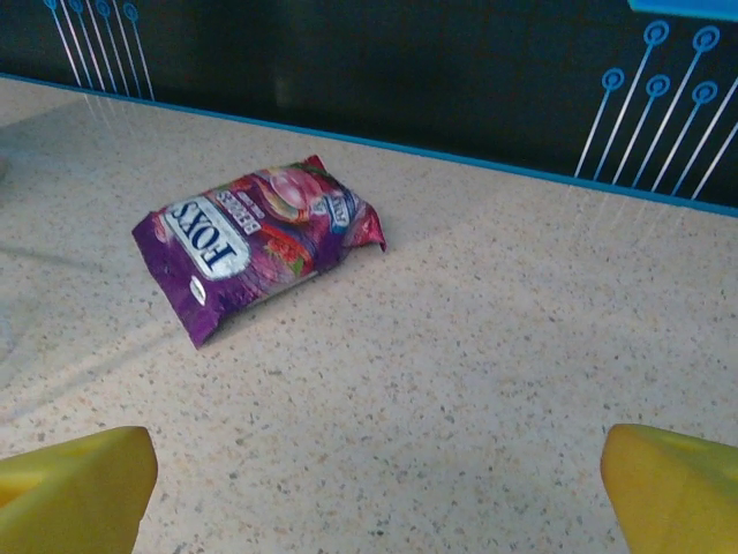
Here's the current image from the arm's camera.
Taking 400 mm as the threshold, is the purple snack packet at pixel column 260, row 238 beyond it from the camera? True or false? false
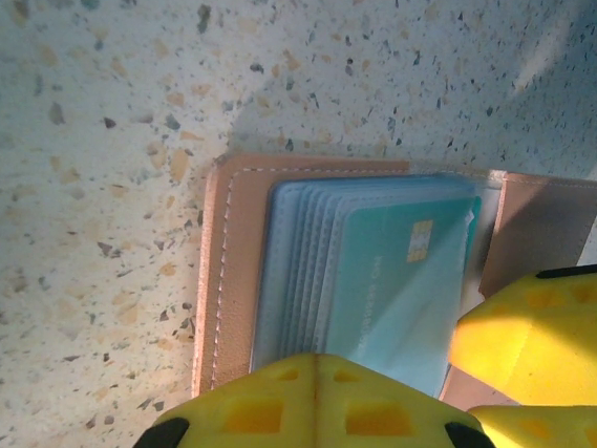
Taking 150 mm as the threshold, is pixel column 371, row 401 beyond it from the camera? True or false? false
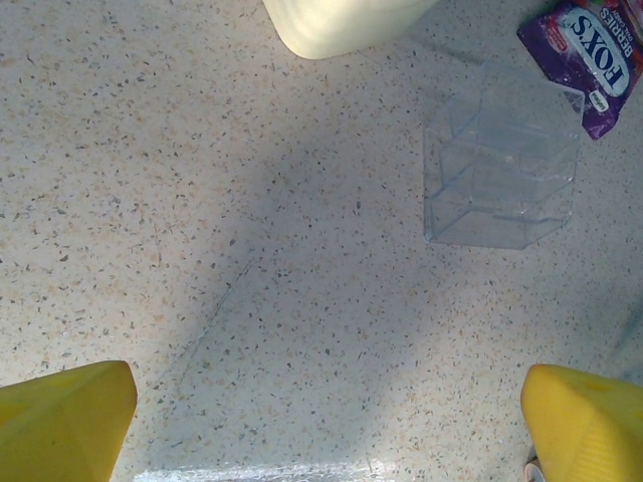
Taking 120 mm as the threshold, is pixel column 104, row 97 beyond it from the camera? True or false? true
